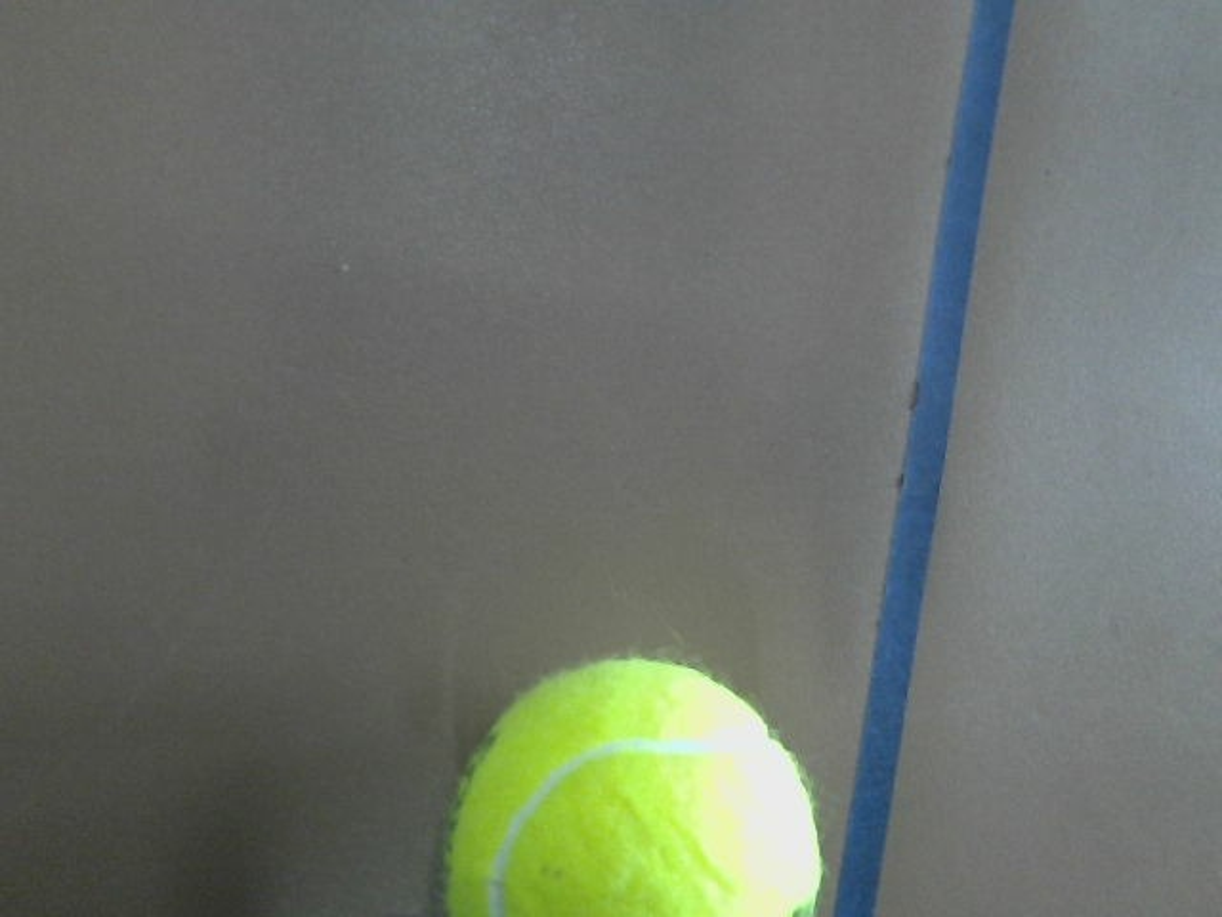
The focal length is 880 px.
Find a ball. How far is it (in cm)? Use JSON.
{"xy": [631, 791], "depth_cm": 13.8}
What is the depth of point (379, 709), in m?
0.189
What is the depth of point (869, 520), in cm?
20.7
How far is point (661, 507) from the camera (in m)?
0.199
